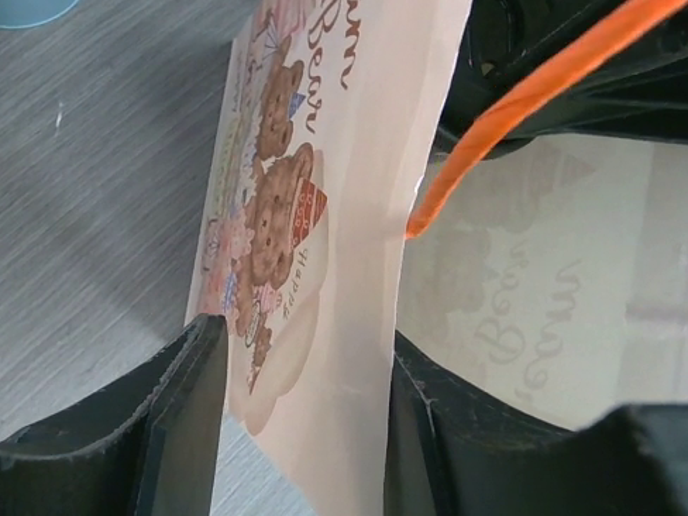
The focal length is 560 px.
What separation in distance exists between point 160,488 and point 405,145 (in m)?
0.090

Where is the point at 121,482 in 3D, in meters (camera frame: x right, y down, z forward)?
(-0.026, 0.026, 0.062)

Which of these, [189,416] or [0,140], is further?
[0,140]

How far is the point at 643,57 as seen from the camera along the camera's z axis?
13.1cm

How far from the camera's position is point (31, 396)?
318mm

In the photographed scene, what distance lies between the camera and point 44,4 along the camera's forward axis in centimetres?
30.1

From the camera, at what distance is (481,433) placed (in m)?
0.073

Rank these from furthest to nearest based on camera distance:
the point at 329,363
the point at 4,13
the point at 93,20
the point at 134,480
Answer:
the point at 93,20 → the point at 4,13 → the point at 329,363 → the point at 134,480

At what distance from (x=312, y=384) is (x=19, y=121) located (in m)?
0.272

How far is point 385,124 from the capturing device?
139mm

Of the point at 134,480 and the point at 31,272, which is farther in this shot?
the point at 31,272

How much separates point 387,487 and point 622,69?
113mm

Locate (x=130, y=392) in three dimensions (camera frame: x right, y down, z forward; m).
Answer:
(-0.035, 0.022, 0.089)

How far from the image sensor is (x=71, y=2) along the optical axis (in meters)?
0.317

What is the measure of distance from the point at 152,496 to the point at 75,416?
0.017 metres

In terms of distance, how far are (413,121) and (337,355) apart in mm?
60

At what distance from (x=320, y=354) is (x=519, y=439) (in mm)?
81

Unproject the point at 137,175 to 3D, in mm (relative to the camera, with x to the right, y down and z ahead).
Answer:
(-130, -52, 340)

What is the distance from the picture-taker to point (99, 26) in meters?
0.330

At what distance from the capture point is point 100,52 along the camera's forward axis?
33.0 centimetres

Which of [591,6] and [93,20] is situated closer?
[591,6]

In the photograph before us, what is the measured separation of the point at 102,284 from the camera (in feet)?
1.093

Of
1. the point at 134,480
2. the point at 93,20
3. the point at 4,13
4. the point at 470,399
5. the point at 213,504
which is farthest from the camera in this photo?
the point at 213,504
